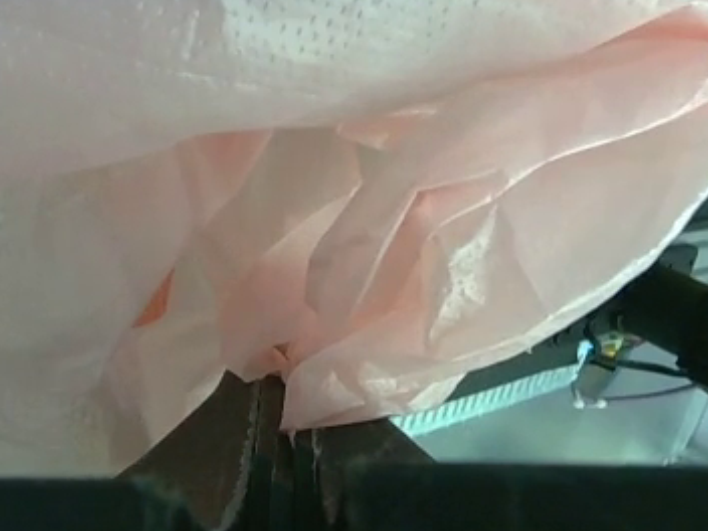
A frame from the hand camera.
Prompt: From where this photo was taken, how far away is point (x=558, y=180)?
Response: Roughly 12.9 cm.

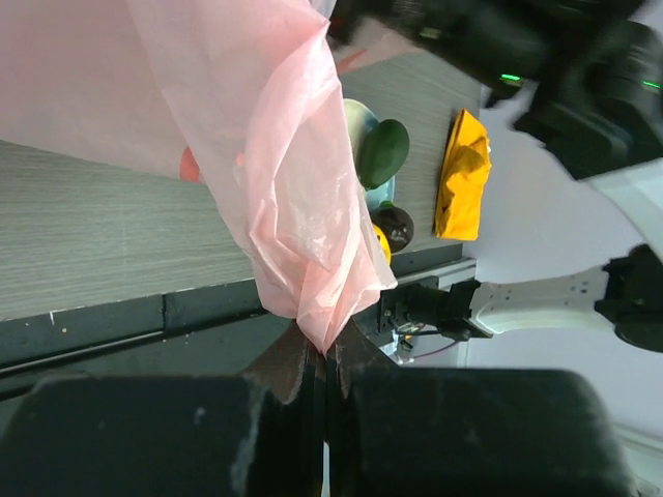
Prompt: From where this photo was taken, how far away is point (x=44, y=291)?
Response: Roughly 28.6 cm.

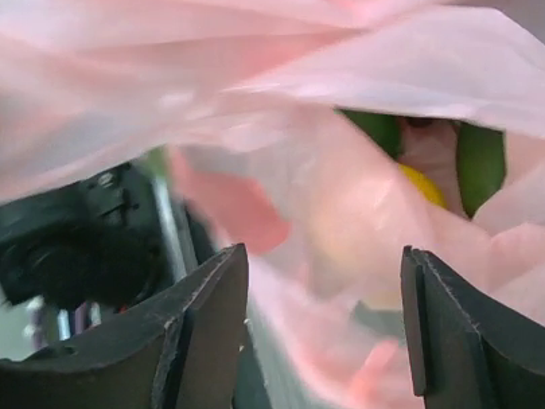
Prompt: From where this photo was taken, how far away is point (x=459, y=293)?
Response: Roughly 9.1 cm.

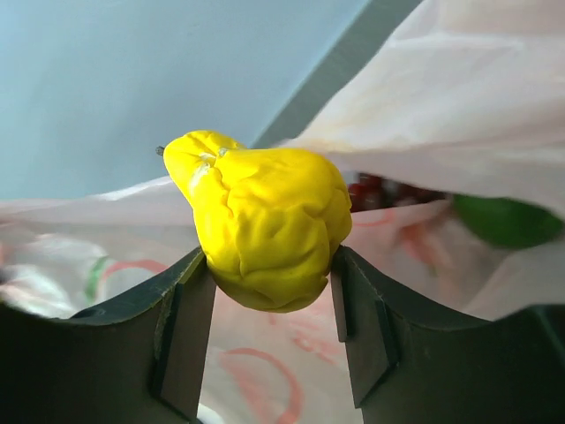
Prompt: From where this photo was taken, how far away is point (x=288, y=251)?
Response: Roughly 10.5 cm.

